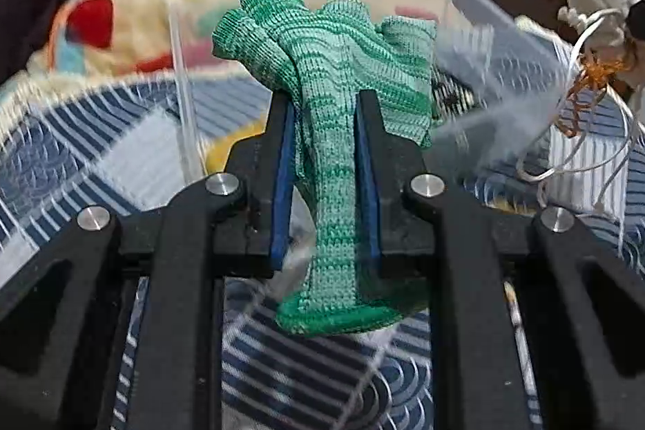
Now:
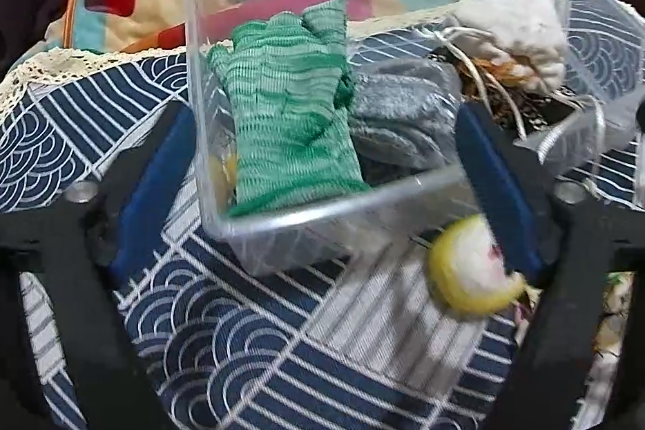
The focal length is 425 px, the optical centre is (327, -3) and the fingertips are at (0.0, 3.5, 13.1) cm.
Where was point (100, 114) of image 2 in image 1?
[96, 127]
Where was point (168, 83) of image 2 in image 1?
[152, 102]
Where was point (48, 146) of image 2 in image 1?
[53, 152]
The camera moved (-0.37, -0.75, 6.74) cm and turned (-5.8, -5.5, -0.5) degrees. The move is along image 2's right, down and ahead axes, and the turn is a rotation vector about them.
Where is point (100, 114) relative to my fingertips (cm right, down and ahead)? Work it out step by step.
In image 1: (96, 127)
Lens distortion: too large to triangulate
Estimated depth ≈ 23.8 cm
Right of the camera ≈ -14.6 cm
Down from the camera ≈ 7.5 cm
Offset = (right, down, depth) − fingertips = (-14.6, 7.5, 23.8) − (0.0, 3.5, 13.1) = (-14.6, 4.0, 10.7) cm
Would closing now pinch that exact spot? no
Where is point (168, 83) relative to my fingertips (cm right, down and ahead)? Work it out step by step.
In image 1: (152, 102)
Lens distortion: too large to triangulate
Estimated depth ≈ 27.0 cm
Right of the camera ≈ -10.8 cm
Down from the camera ≈ 5.8 cm
Offset = (right, down, depth) − fingertips = (-10.8, 5.8, 27.0) − (0.0, 3.5, 13.1) = (-10.8, 2.3, 13.9) cm
Would closing now pinch that exact spot? no
